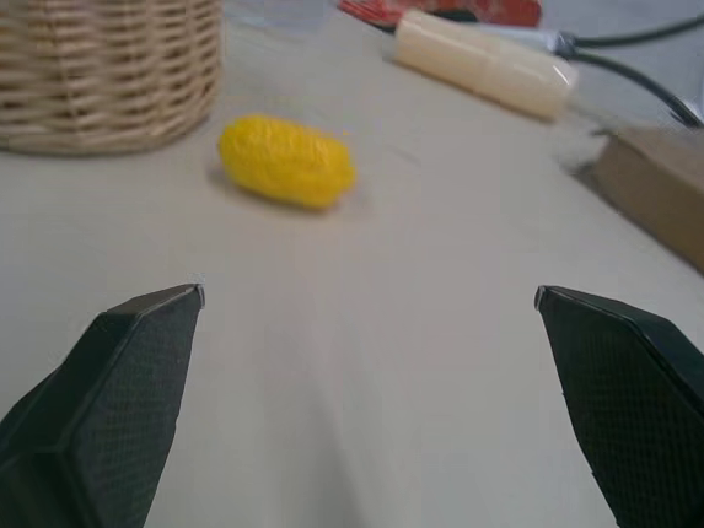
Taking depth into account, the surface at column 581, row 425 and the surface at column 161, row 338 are 3 inches apart.
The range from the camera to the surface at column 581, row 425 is 3 inches.
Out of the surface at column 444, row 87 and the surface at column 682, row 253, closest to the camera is the surface at column 682, row 253.
